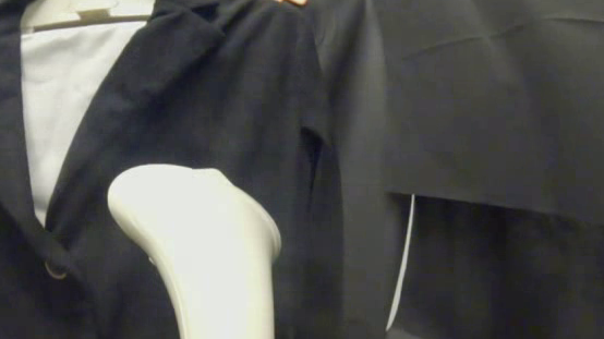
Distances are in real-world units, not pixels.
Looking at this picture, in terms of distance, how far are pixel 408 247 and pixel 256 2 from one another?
0.748 m

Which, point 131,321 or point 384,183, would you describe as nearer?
point 131,321

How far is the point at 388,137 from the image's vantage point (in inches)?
32.18

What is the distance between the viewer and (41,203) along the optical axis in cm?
19.7

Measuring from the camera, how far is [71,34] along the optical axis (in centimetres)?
23.5

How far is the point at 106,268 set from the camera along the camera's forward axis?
20.9 centimetres

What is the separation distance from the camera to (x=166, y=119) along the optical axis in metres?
0.242

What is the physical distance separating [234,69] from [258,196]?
120 millimetres

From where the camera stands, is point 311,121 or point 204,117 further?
point 311,121

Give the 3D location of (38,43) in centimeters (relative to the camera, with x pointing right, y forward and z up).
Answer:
(-21.0, 22.2, 14.7)

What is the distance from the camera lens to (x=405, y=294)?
2.727 ft

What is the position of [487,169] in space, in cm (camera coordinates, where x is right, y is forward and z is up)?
(33.4, 56.8, 2.2)

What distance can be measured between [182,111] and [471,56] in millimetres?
589

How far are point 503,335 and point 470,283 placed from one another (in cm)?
15.2

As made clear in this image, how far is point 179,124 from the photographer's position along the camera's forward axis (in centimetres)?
24.6

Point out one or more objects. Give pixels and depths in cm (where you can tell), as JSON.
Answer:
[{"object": "white cord", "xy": [405, 258]}, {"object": "black jacket", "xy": [111, 306], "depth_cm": 20.4}, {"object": "white shirt", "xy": [63, 106], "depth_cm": 22.1}, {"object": "cream-white garment steamer", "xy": [214, 291]}]

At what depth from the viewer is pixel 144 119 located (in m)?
0.234

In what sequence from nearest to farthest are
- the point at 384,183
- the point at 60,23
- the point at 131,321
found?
1. the point at 131,321
2. the point at 60,23
3. the point at 384,183
